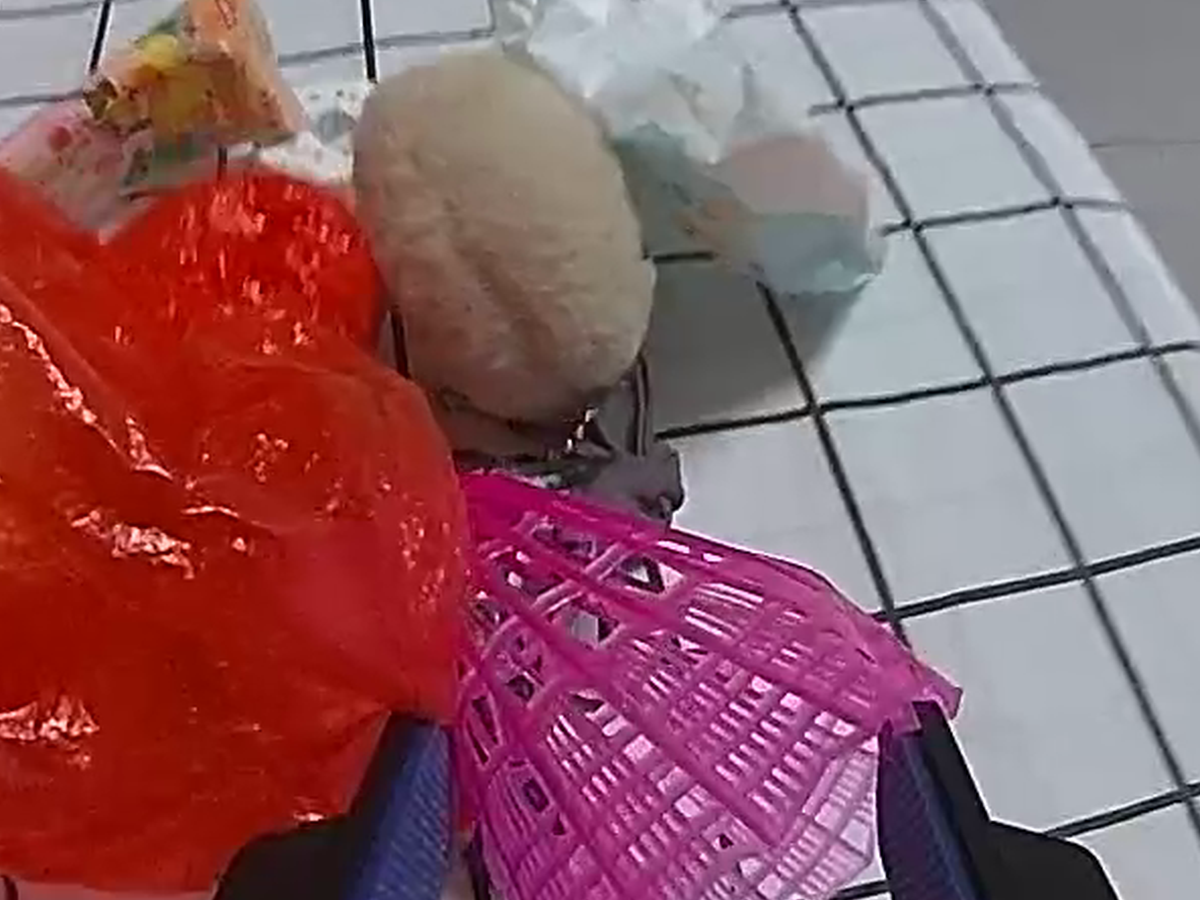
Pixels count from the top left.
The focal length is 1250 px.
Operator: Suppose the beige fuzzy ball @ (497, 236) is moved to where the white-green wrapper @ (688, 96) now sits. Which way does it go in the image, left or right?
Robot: right
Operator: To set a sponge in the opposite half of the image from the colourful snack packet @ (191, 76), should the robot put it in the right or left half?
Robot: right
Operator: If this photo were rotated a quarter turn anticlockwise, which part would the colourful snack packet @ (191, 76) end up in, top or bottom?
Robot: bottom
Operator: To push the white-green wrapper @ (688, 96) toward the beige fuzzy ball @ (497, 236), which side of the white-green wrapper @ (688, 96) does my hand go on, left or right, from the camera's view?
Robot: right
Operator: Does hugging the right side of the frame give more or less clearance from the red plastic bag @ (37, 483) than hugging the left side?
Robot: more
